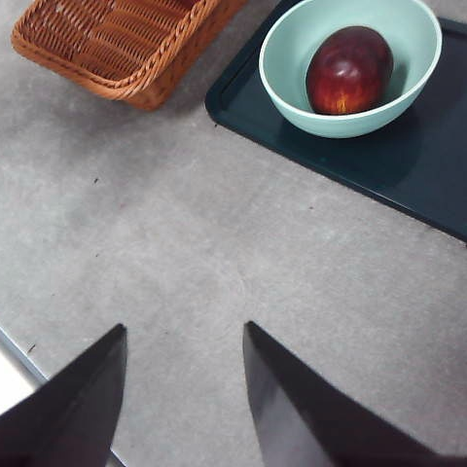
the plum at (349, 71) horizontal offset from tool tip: 11 centimetres right.
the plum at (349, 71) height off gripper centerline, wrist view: 7 centimetres up.
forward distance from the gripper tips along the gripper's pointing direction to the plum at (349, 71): 21 centimetres.
